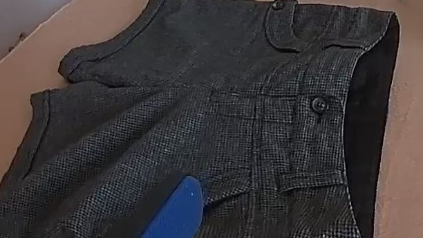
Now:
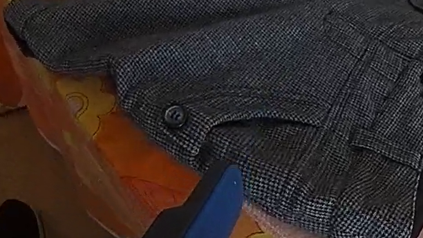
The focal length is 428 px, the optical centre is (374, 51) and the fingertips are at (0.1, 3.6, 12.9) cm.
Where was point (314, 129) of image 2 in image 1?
[246, 195]
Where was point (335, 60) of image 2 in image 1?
[235, 130]
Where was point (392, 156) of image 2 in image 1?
[317, 183]
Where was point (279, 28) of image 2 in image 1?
[177, 127]
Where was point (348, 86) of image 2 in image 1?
[255, 146]
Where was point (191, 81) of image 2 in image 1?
[132, 208]
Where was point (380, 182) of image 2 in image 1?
[318, 209]
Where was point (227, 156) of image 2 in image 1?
out of view
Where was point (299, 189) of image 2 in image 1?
out of view
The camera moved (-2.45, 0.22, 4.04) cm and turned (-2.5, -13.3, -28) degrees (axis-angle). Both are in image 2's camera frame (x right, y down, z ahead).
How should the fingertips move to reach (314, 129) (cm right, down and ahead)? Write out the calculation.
Same point in image 1: (246, 195)
Lens distortion: too large to triangulate
Estimated depth ≈ 30.7 cm
Right of the camera = (x - centre x) · depth / focal length = (314 - 374) · 30.7 / 428 = -4.3 cm
Down from the camera = (y - centre y) · depth / focal length = (129 - 51) · 30.7 / 428 = 5.6 cm
Offset = (right, down, depth) - fingertips = (-4.3, 5.6, 30.7) - (0.1, 3.6, 12.9) = (-4.4, 2.0, 17.8) cm
Between the fingers? no
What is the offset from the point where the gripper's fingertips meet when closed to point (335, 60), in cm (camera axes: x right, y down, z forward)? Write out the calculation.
Same point in image 1: (235, 130)
Lens distortion: too large to triangulate
Estimated depth ≈ 36.9 cm
Right of the camera = (x - centre x) · depth / focal length = (335 - 374) · 36.9 / 428 = -3.4 cm
Down from the camera = (y - centre y) · depth / focal length = (60 - 51) · 36.9 / 428 = 0.8 cm
Offset = (right, down, depth) - fingertips = (-3.4, 0.8, 36.9) - (0.1, 3.6, 12.9) = (-3.5, -2.8, 24.0) cm
Between the fingers? no
